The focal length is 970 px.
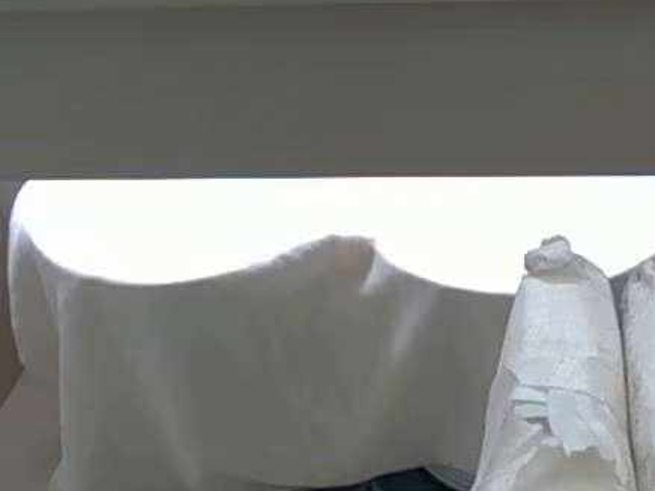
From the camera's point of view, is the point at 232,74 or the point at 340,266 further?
the point at 340,266

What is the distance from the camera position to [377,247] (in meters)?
0.69

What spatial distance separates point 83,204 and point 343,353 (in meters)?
0.23

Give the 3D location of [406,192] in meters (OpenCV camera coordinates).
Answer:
(0.059, -0.038, 0.721)

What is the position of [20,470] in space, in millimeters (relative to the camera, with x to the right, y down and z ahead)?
(-270, 205, 935)

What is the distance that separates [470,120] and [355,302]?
0.841ft

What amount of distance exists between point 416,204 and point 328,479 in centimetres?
23.5

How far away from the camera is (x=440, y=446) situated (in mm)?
749

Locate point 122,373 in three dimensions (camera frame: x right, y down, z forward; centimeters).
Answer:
(-14.7, 9.6, 76.5)

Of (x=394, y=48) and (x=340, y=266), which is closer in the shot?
(x=394, y=48)

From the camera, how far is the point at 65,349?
770 mm

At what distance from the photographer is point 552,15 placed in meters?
0.44

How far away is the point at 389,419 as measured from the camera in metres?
0.73

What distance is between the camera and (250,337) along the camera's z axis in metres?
0.73

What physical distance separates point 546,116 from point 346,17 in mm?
102

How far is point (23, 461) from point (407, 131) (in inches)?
23.93

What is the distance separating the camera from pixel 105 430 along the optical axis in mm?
789

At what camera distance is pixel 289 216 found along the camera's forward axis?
736 mm

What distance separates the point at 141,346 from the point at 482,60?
1.276 ft

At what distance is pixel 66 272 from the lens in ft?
2.46
